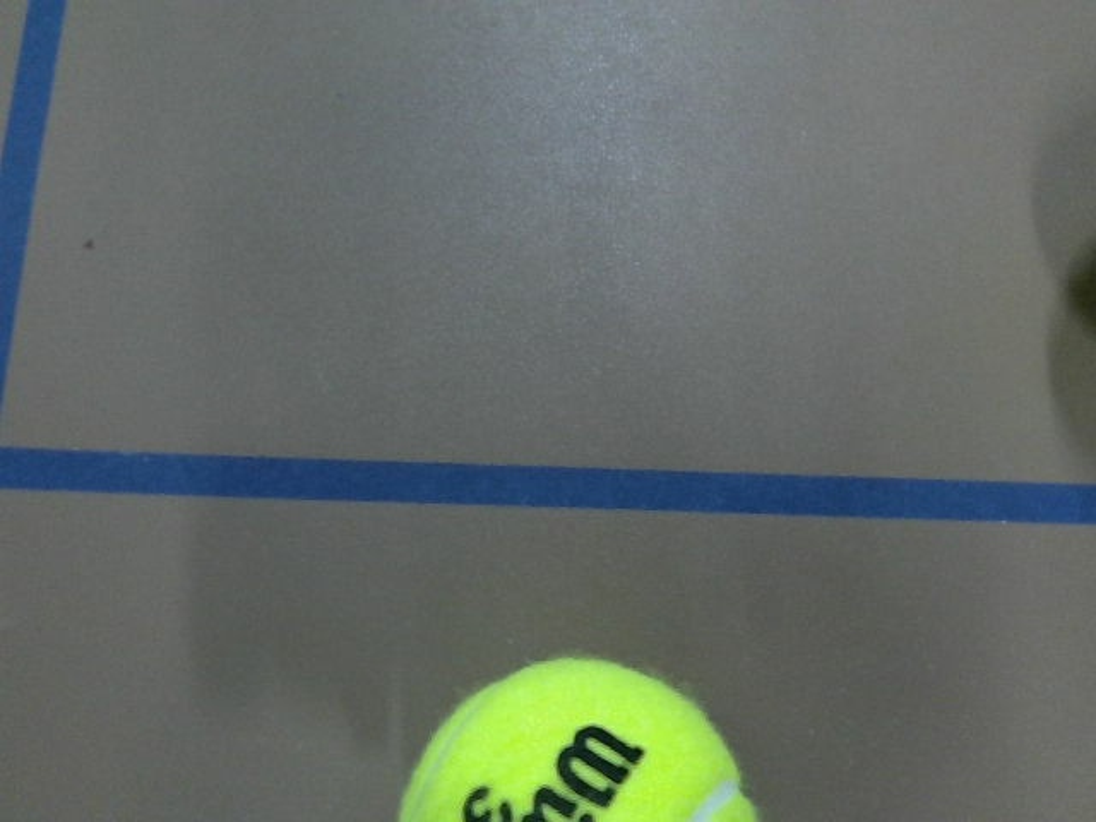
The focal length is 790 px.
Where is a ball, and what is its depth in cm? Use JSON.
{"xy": [572, 740], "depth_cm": 13.1}
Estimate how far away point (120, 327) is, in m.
0.197
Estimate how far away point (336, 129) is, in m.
0.207
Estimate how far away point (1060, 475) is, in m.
0.200
